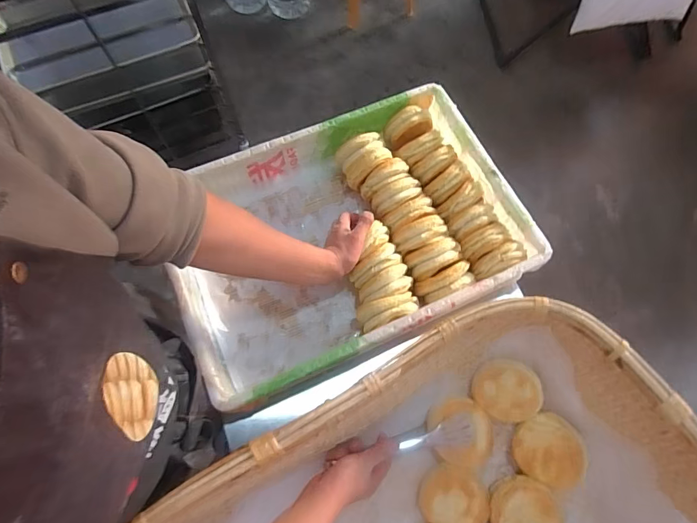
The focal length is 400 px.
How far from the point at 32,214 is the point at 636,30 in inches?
87.75

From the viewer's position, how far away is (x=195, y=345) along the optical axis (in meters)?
0.612

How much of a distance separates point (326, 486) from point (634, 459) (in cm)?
43.1

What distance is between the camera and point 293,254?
58.7 cm

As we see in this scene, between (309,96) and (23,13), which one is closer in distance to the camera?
(23,13)

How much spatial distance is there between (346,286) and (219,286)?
24.0 centimetres

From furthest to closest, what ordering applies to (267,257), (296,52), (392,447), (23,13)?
(296,52) > (23,13) > (392,447) > (267,257)

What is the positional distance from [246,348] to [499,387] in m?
0.431

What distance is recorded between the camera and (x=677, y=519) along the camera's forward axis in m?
0.524

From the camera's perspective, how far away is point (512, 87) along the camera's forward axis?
2098mm

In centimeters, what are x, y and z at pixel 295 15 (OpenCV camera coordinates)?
(-28.5, -132.0, 215.8)

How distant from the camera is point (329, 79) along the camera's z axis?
209.0cm

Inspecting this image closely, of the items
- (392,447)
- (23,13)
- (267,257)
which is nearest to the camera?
(267,257)

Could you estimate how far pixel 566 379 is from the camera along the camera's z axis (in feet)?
1.988

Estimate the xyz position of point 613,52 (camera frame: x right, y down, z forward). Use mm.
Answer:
(1167, -924, 1779)

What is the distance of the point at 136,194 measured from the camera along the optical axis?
15.04 inches

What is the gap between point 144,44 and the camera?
1.278 m

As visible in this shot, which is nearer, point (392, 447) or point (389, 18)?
point (392, 447)

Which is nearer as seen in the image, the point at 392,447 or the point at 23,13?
the point at 392,447

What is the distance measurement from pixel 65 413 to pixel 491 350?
0.557 metres

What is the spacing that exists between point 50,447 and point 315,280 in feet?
1.401

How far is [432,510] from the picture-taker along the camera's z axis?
611mm

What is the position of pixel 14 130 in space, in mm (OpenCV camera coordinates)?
(-221, -87, 266)
